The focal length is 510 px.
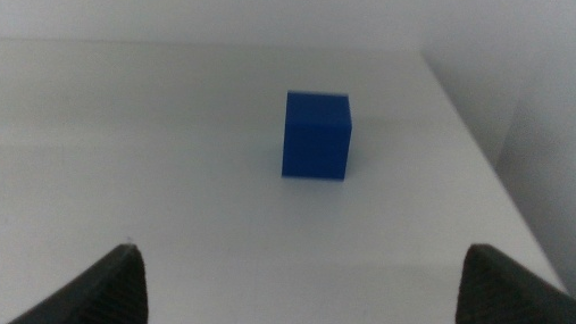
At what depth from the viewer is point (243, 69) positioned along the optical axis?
21.87 inches

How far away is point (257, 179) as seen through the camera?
1.294 feet

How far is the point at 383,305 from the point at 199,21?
1.333 ft

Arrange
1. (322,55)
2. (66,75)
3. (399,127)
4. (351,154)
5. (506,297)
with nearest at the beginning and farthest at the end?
1. (506,297)
2. (351,154)
3. (399,127)
4. (66,75)
5. (322,55)

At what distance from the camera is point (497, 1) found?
59.4cm

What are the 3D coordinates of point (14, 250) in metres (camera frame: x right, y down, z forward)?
(-0.171, 0.055, 0.317)

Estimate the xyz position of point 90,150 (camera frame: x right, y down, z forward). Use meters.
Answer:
(-0.161, -0.009, 0.413)

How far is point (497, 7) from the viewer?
59.8cm

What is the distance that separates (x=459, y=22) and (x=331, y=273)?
1.333ft

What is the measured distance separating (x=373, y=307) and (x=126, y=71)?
369 millimetres

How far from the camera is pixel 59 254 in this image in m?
0.318

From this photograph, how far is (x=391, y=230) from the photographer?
356mm

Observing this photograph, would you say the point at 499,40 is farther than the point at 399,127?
Yes

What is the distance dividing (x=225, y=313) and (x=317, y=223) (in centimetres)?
9.7

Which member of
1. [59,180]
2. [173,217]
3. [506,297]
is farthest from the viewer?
[59,180]

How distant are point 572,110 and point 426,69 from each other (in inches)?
6.11

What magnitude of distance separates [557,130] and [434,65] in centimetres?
15.4

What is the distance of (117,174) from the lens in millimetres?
387

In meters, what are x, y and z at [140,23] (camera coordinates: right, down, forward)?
(-0.170, -0.160, 0.582)

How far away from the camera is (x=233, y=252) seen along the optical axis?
32.8cm

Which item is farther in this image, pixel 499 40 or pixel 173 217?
pixel 499 40

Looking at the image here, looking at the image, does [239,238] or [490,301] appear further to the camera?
[239,238]

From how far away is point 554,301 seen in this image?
9.1 cm
